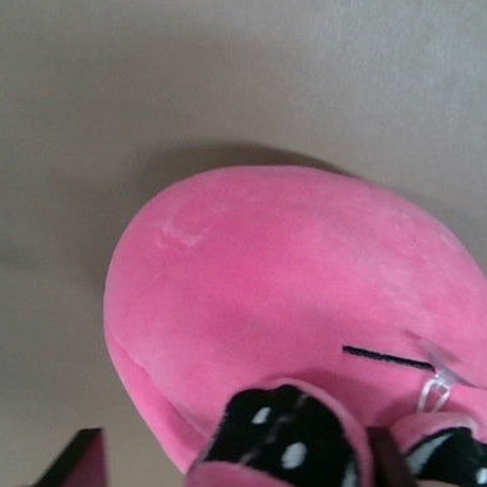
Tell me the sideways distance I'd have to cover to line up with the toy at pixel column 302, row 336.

Right by 2.2 cm

